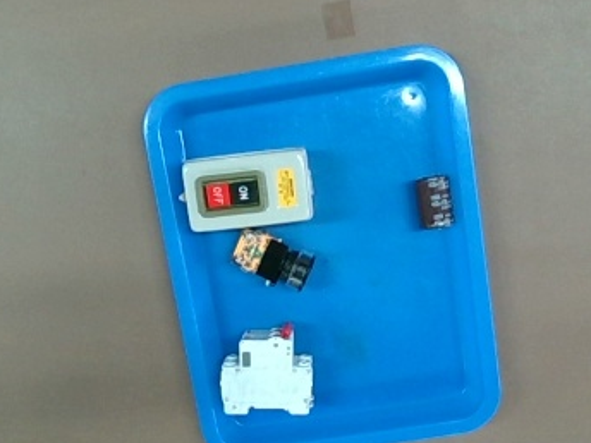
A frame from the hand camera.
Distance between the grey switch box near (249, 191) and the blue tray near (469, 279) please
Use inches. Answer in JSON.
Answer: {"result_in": 7.8}
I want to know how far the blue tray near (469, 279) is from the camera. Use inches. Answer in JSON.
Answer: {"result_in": 21.9}
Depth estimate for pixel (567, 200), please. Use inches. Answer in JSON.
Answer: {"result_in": 22.4}
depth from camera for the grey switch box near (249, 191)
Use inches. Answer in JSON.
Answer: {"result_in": 20.8}
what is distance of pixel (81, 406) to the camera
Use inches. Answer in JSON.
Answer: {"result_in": 24.0}
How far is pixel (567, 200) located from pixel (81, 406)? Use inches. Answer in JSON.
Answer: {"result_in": 18.6}
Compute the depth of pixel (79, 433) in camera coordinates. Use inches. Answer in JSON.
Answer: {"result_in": 24.1}
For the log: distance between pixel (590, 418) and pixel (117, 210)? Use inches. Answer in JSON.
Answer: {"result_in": 18.3}
